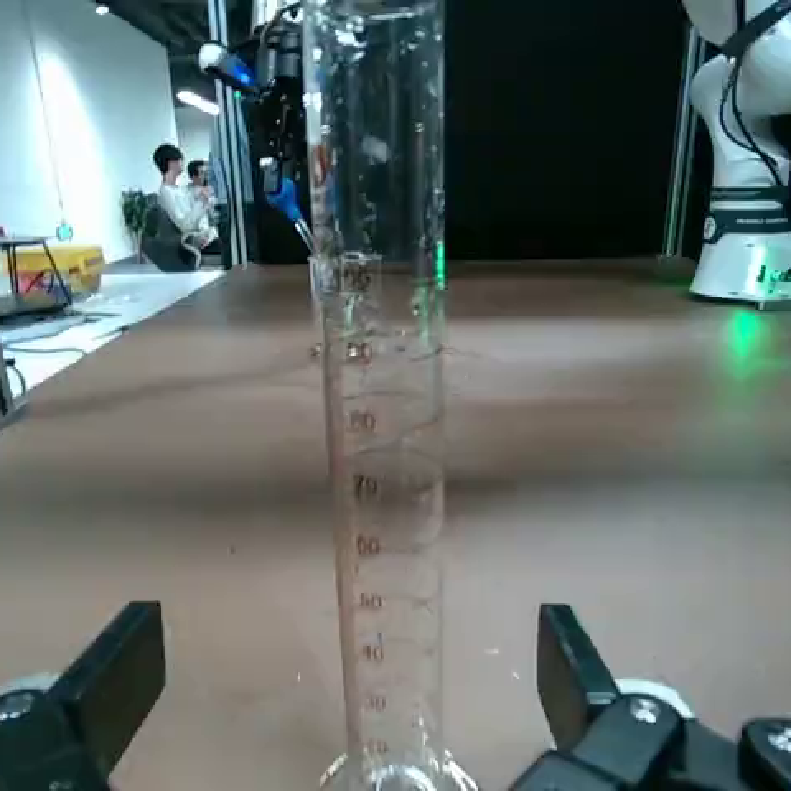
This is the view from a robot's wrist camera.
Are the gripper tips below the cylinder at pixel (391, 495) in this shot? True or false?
true
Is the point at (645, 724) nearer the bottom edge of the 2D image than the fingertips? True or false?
true
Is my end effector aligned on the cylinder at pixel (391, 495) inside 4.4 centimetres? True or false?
true
